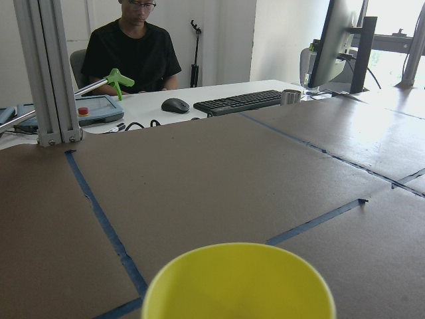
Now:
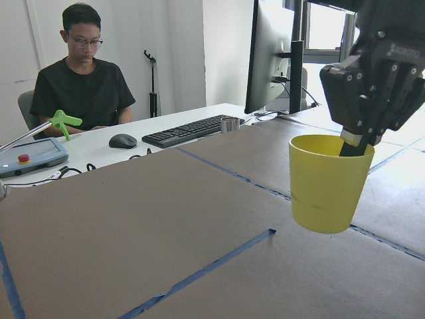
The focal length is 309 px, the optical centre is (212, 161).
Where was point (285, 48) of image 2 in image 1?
[354, 23]
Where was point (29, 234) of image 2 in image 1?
[111, 176]
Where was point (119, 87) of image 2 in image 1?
[168, 54]
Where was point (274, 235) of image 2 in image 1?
[365, 205]
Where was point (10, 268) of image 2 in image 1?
[100, 205]
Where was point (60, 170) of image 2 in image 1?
[118, 126]
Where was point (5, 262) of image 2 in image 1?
[94, 199]
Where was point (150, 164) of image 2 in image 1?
[217, 126]
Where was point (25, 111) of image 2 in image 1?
[76, 70]
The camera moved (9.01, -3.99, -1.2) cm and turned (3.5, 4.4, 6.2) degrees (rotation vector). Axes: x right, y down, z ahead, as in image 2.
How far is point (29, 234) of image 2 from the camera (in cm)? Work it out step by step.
Same point in image 1: (111, 176)
Lens distortion: small
With the camera's turn undone = (111, 176) rotated by (-3.5, -4.4, -6.2) degrees = (87, 208)
Disparity in x = 87 - 29 = 58 px
Pixels from centre = 87 - 212 = -125 px
Depth = (focal length × move right - pixels from centre × move ahead) / disparity = (309 × 9.01 - (-125) × (-1.2)) / 58 = (2784.09 - 150) / 58 = 2634.09 / 58 = 45.4 cm
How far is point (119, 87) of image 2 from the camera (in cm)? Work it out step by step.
Same point in image 1: (168, 54)
Lens distortion: small
With the camera's turn undone = (168, 54) rotated by (-3.5, -4.4, -6.2) degrees = (134, 80)
Disparity in x = 134 - 119 = 15 px
Pixels from centre = 134 - 212 = -78 px
Depth = (focal length × move right - pixels from centre × move ahead) / disparity = (309 × 9.01 - (-78) × (-1.2)) / 15 = (2784.09 - 93.6) / 15 = 2690.49 / 15 = 179.4 cm
